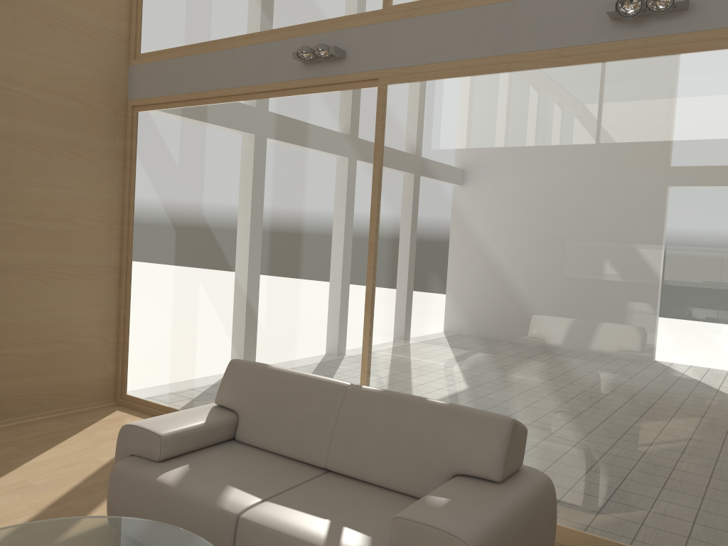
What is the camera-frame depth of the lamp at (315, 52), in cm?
425.1
